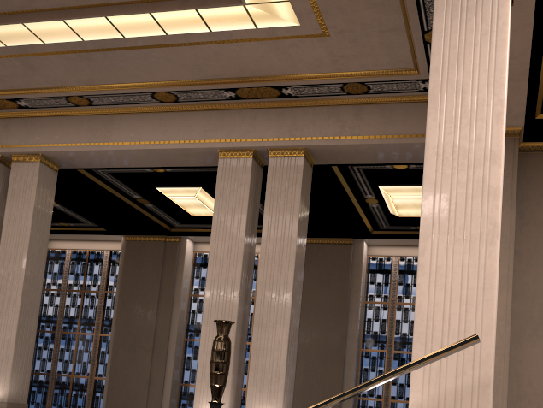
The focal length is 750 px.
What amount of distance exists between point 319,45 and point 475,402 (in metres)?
7.86

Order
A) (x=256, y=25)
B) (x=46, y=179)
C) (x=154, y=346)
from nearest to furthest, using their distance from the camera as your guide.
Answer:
1. (x=256, y=25)
2. (x=46, y=179)
3. (x=154, y=346)

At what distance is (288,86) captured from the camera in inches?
560

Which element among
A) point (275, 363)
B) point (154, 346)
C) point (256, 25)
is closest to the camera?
point (256, 25)

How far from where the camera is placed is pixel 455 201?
6.93 m

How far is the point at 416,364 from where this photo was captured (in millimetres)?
5920

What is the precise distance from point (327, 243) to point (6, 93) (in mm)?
9294

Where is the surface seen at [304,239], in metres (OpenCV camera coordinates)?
(0.65, 0.70, 14.69)

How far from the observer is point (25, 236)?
625 inches

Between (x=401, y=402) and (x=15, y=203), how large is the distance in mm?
10987

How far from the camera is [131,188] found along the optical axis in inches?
736

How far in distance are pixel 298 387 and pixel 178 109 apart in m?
8.59

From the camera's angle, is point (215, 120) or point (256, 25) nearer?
point (256, 25)

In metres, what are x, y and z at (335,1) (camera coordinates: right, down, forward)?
(0.94, -2.92, 11.58)

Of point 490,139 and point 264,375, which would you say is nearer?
point 490,139

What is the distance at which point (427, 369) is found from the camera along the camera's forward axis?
6.53 m

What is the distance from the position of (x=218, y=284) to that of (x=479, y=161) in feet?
26.6

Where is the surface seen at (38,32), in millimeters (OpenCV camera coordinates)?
(-3955, -2858, 13323)

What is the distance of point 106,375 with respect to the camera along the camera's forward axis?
21793mm

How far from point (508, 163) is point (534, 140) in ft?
3.12

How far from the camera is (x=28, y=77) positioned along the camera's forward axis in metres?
15.1

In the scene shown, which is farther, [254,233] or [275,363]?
[254,233]

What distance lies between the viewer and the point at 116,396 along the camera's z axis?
843 inches
